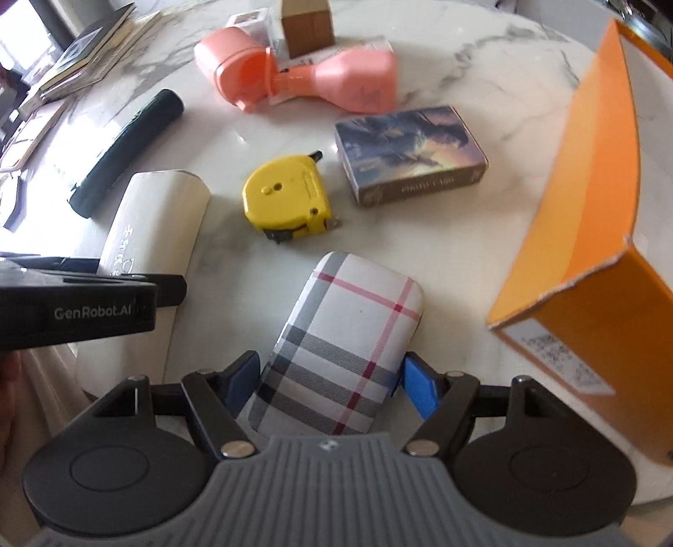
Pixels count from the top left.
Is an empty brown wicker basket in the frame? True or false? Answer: False
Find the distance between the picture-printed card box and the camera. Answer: The estimated depth of the picture-printed card box from the camera is 164 mm.
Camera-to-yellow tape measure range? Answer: The distance from the camera to the yellow tape measure is 161 mm.
